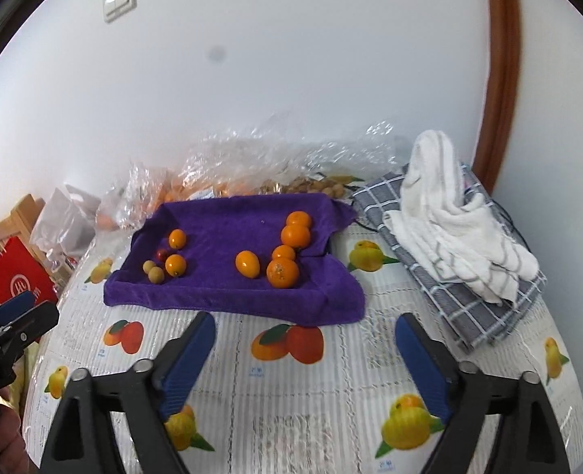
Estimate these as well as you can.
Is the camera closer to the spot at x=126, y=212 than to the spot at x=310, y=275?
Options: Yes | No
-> No
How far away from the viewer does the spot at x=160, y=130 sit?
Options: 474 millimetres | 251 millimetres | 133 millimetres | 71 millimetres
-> 474 millimetres
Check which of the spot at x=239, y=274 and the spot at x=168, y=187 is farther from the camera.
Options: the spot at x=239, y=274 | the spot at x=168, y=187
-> the spot at x=168, y=187
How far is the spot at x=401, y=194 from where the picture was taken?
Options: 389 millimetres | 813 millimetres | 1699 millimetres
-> 389 millimetres
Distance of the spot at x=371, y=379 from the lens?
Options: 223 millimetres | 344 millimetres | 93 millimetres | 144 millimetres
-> 223 millimetres
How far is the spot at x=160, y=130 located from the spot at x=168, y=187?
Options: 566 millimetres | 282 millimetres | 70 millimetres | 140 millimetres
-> 140 millimetres
